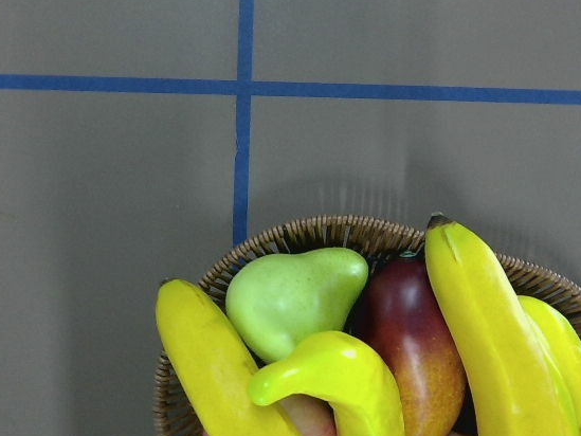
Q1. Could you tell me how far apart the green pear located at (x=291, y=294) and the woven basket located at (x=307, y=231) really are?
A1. Roughly 4.3 centimetres

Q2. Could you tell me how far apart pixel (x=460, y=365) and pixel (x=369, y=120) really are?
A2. Roughly 16.9 centimetres

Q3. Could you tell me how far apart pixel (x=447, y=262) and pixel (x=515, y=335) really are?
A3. Roughly 4.6 centimetres

